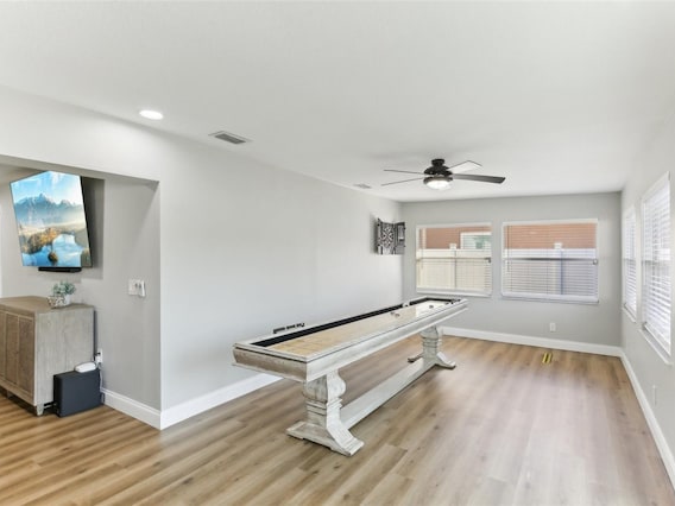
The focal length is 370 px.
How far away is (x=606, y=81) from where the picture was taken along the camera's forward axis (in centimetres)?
215

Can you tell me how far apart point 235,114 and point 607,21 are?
2.25 meters

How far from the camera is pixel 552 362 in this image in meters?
5.10

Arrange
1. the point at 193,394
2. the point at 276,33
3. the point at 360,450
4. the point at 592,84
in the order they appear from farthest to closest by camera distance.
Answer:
the point at 193,394, the point at 360,450, the point at 592,84, the point at 276,33

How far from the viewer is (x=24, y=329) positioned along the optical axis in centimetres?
355

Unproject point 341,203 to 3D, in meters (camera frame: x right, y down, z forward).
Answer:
(0.07, -0.73, 5.57)

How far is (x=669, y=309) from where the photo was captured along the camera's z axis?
2.62 meters

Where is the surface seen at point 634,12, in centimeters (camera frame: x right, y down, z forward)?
(122, -99, 153)

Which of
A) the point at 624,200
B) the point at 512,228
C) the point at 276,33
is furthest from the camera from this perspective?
the point at 512,228

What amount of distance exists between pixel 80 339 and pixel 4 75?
242 cm

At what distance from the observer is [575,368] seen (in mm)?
4832

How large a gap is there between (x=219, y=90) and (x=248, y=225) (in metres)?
1.83

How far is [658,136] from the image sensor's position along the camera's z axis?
9.70ft

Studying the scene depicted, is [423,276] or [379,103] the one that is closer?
[379,103]

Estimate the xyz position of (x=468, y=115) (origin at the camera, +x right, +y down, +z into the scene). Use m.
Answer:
(0.97, -1.01, 2.74)

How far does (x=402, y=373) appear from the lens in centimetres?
428

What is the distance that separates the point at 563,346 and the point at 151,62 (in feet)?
21.1

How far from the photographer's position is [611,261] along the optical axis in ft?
18.3

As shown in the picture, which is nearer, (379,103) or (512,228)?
(379,103)

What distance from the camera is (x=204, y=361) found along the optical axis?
3558 mm

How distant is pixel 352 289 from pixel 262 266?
6.57ft

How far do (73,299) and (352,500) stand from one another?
349 cm

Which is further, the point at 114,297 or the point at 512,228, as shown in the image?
the point at 512,228
